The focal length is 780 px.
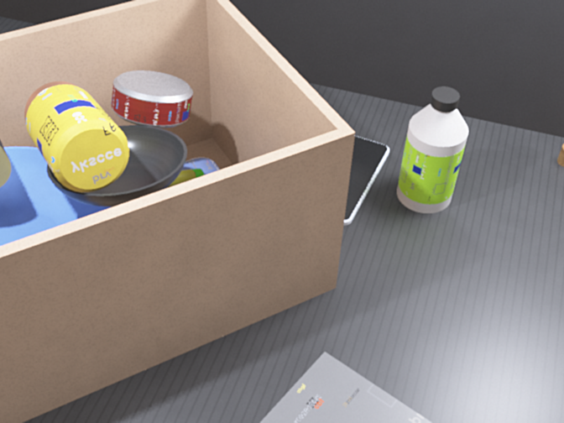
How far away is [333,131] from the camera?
69.5 centimetres

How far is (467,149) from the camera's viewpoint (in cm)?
102.1

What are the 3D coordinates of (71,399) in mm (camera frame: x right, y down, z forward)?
(-202, 181, 742)

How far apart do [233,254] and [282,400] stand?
145mm

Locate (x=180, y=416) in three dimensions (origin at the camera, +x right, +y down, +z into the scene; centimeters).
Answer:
(-9.6, 19.5, 73.5)

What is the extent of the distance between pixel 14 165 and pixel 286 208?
12.65 inches

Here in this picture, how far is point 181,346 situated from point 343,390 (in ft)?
0.549

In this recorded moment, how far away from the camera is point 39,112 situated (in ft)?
2.332

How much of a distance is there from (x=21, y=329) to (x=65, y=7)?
1.038 metres

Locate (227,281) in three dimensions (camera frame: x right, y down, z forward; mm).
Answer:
(-52, 67, 744)

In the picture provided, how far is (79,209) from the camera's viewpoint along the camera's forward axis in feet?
2.727

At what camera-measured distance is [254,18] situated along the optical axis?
1405 mm

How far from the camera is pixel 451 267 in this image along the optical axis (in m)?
0.877

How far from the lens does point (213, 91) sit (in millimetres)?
956

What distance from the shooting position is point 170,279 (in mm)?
698

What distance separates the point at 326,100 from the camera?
1.088 metres

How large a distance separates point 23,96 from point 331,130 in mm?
355

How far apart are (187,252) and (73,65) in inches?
11.41
